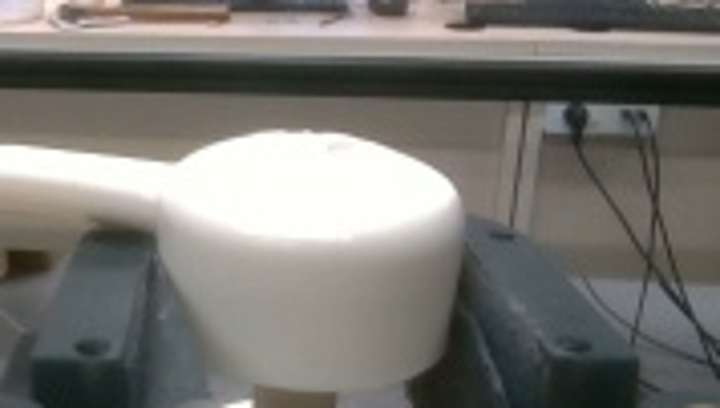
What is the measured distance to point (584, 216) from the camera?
1.57 m

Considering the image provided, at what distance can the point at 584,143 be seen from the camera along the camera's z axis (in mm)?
1512

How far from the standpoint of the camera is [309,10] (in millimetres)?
1675

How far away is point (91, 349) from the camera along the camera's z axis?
7.3cm

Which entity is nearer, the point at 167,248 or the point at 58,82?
the point at 167,248

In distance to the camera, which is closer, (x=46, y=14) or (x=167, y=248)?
(x=167, y=248)

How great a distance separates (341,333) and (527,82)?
3.140ft

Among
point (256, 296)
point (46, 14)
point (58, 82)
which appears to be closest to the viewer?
point (256, 296)

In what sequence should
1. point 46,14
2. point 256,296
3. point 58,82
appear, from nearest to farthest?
point 256,296 < point 58,82 < point 46,14

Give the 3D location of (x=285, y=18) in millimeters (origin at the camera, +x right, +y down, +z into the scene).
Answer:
(-142, -341, 1616)

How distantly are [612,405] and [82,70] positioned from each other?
3.229 ft

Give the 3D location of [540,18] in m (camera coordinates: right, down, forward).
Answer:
(0.299, -0.319, 1.585)

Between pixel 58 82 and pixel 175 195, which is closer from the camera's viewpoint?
pixel 175 195

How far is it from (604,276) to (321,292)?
1.60m

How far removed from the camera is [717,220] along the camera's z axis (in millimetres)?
1574

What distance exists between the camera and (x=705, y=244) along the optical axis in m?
1.59

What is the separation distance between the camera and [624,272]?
63.58 inches

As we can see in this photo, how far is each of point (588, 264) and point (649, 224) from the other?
0.392ft

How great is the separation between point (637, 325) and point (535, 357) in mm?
1674

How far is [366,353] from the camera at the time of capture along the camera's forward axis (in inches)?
3.32

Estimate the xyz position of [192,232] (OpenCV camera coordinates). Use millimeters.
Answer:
(-17, 3, 85)

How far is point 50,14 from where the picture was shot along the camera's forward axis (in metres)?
1.56
